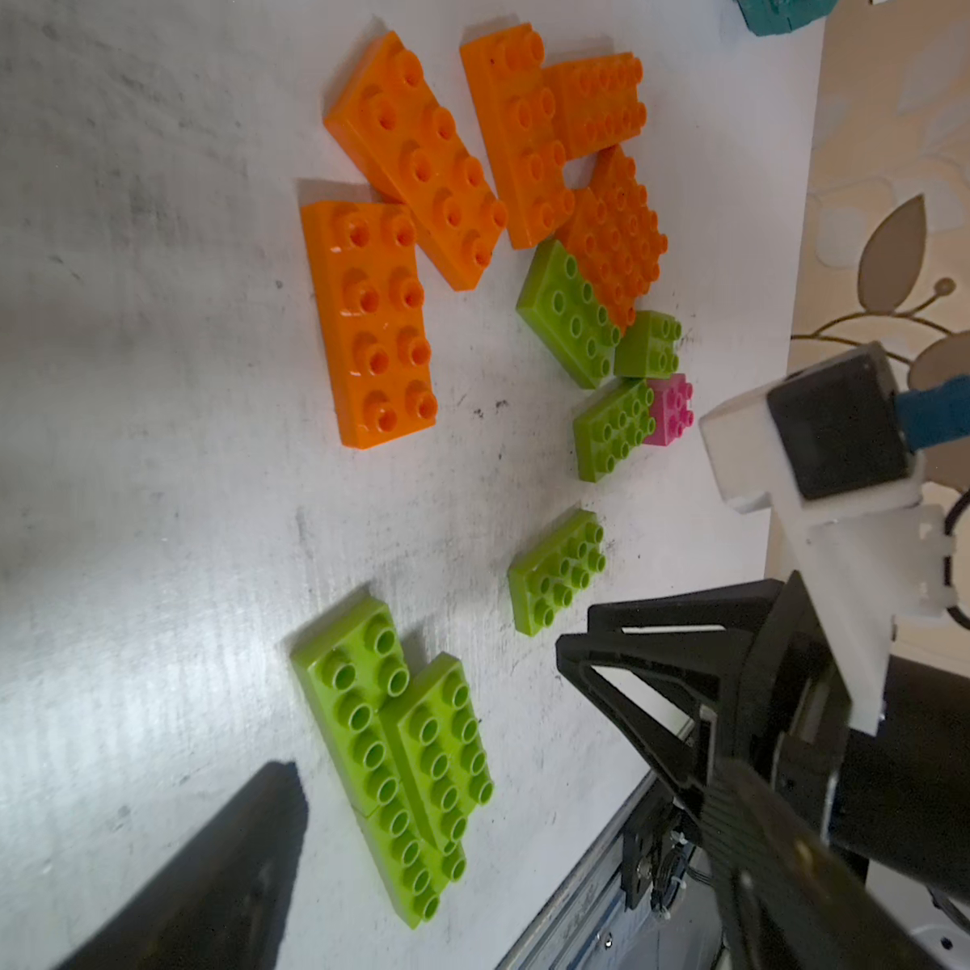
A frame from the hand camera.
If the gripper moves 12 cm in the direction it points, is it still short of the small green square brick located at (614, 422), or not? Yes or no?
Yes.

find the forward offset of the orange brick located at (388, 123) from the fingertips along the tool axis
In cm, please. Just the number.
11.4

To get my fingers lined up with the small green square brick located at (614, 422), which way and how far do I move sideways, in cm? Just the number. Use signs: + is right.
+5.5

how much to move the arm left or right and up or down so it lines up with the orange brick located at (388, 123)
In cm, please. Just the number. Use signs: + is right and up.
-3.2, +10.4

